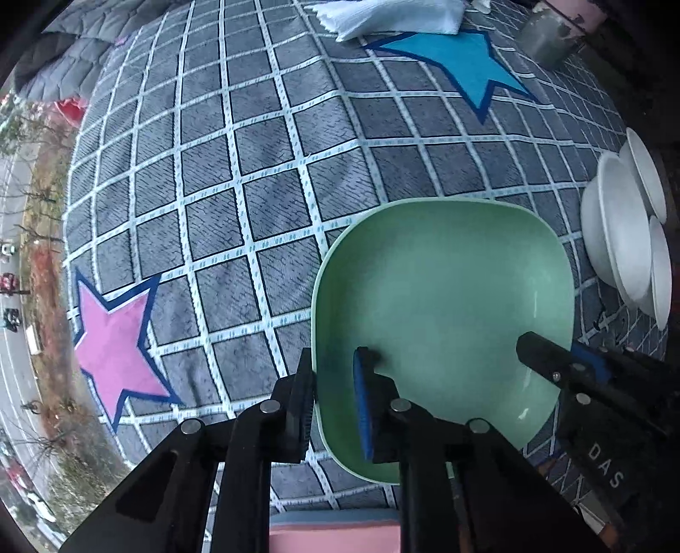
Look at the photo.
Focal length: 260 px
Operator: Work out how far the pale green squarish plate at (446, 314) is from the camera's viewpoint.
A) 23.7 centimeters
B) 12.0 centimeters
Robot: B) 12.0 centimeters
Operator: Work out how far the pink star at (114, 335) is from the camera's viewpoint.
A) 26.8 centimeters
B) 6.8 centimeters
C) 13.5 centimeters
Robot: C) 13.5 centimeters
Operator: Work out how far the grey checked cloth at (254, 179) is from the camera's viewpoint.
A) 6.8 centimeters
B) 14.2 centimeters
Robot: B) 14.2 centimeters
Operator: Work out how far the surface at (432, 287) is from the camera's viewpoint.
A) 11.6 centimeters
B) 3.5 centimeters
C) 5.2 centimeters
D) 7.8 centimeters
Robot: A) 11.6 centimeters
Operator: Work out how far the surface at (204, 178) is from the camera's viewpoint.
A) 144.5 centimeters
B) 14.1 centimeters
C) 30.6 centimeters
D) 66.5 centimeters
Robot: B) 14.1 centimeters
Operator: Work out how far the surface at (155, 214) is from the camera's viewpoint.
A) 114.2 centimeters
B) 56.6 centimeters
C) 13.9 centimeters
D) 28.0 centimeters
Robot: C) 13.9 centimeters
